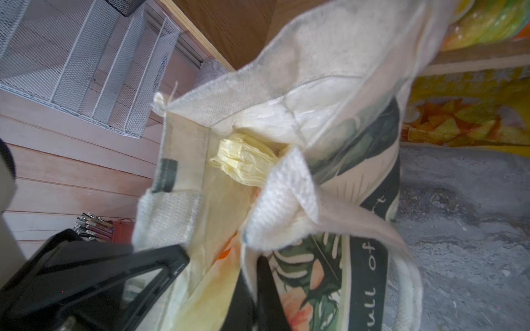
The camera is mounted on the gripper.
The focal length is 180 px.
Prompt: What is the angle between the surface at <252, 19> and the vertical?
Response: 4°

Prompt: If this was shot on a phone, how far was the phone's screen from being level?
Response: 31°

